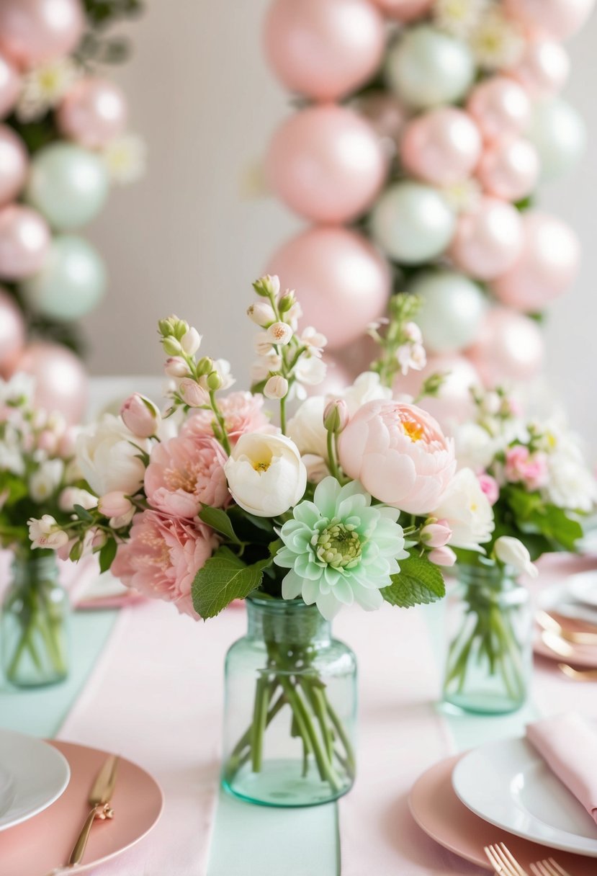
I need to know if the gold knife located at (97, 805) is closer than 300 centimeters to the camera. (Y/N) Y
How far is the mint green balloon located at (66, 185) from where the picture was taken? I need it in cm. Approximately 293.7 centimeters
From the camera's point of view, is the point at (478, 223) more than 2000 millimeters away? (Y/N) Y
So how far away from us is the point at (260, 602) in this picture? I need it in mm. Approximately 1243 millimeters
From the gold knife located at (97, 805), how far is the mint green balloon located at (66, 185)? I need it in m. Approximately 1.942 meters
